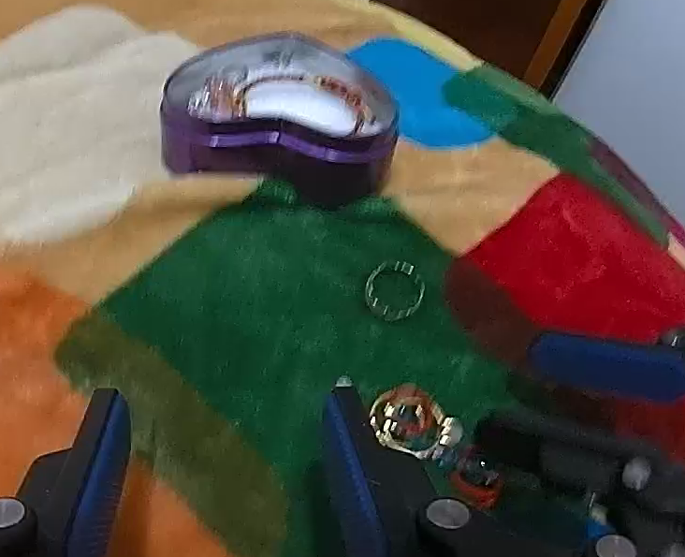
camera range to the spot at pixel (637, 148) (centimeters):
114.1
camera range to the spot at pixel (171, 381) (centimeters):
17.2
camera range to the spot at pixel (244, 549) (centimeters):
14.0
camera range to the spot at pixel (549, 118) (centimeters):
36.0
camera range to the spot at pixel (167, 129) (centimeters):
22.4
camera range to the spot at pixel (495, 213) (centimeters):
25.5
